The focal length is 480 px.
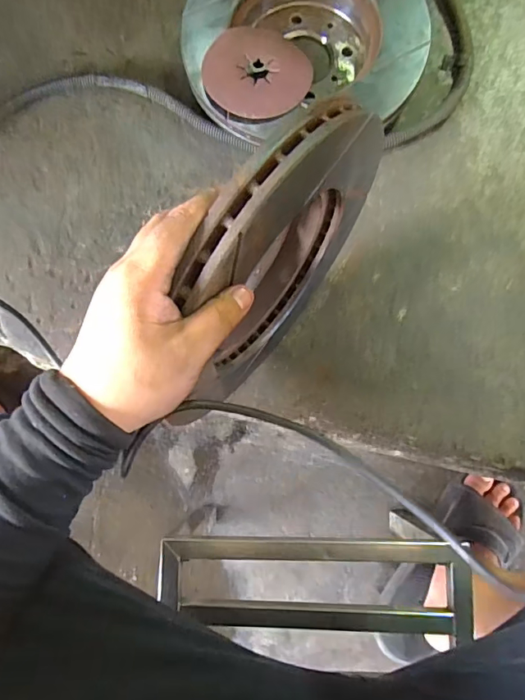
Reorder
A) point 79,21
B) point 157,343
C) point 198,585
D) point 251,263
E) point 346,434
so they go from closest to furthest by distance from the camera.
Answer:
point 157,343
point 251,263
point 346,434
point 79,21
point 198,585

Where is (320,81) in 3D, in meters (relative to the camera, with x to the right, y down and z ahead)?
(0.064, -0.297, 0.529)

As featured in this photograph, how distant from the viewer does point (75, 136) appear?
1.736 feet

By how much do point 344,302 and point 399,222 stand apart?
0.104 metres

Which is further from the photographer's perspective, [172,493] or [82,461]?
[172,493]

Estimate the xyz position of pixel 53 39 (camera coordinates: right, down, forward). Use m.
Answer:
(-0.239, -0.356, 0.549)

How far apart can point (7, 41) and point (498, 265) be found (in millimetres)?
600

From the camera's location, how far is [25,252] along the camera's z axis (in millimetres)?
510

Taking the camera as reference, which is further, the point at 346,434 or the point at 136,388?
the point at 346,434

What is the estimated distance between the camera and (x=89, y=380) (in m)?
0.226

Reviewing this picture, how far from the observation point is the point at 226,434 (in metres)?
0.699

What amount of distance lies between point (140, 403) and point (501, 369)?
1.235ft

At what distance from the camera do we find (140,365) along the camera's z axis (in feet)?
0.735

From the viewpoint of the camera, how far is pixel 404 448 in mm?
484

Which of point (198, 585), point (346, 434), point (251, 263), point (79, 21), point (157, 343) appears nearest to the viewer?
point (157, 343)

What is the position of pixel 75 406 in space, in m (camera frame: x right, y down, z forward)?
(-0.087, 0.027, 0.224)

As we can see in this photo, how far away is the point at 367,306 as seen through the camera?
19.32 inches

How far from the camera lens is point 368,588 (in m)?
0.652

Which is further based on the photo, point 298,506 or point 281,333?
point 298,506

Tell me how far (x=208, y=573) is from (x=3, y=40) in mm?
714

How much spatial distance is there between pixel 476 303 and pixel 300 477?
346mm

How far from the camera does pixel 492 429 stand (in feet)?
1.517

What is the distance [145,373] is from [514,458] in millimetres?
391
